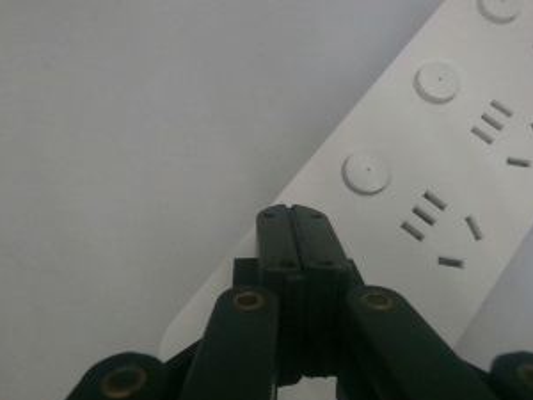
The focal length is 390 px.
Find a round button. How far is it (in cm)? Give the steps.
Pixel: (365, 171)
Opposite edges: (348, 156), (380, 189)
Apparent size = sqrt((380 - 348)**2 + (189 - 156)**2) = 46 px
Actual size ~ 1.5 cm
Distance from the camera = focal length * actual size / apparent size = 390 * 1.5 / 46 = 12.7 cm
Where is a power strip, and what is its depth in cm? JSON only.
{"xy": [493, 134], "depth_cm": 13.0}
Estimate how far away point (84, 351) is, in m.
0.137
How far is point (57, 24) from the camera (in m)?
0.173
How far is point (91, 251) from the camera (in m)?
0.147
